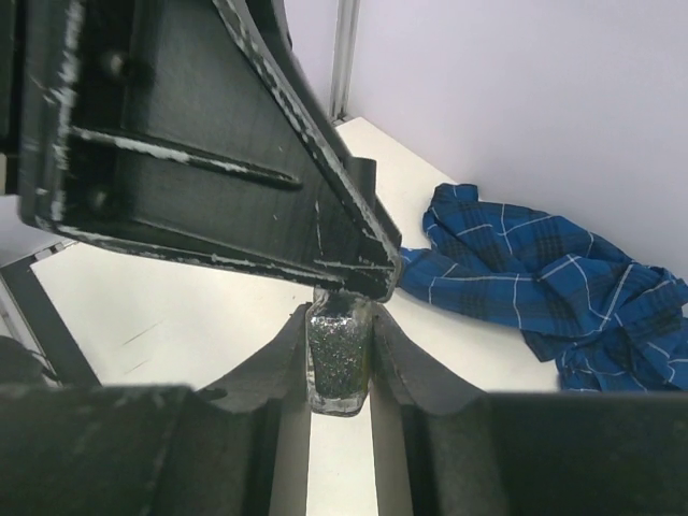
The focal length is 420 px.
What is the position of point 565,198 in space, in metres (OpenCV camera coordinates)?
(0.366, -0.107, 0.691)

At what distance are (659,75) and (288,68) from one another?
2.032 ft

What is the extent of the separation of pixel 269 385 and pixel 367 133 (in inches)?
35.41

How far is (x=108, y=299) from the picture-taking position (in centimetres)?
60.1

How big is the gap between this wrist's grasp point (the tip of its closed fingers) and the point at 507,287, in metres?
0.524

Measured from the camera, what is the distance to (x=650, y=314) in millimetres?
565

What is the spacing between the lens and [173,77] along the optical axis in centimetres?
9.4

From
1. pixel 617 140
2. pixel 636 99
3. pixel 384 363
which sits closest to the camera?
pixel 384 363

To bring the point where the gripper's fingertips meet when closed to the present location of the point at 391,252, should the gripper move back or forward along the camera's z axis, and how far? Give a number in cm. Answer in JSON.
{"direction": "back", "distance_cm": 4.0}

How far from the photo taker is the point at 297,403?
0.087m

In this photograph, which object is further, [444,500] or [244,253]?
[244,253]

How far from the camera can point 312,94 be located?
0.322ft

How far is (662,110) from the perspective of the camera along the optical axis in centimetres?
53.6

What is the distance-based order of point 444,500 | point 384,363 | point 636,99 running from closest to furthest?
point 444,500
point 384,363
point 636,99

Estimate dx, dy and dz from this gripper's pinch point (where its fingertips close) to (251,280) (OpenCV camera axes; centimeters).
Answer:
(-14.4, 0.9, 50.0)

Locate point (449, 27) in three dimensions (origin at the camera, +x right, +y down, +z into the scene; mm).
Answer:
(175, -393, 694)

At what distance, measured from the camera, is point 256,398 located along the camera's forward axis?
7.1 centimetres

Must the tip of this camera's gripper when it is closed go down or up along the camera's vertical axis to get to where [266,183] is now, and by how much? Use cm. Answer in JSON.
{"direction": "up", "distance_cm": 3.7}

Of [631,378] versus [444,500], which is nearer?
[444,500]

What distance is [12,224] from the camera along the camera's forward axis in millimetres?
645

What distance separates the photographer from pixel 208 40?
0.306 feet

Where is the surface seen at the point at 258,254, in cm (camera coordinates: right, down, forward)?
(-2.2, -0.2, 10.4)

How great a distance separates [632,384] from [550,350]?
0.385ft

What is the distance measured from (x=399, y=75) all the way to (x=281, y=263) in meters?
0.814

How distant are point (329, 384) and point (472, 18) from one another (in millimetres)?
722

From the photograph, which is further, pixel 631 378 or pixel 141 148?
pixel 631 378

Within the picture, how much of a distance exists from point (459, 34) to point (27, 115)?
74.1 centimetres
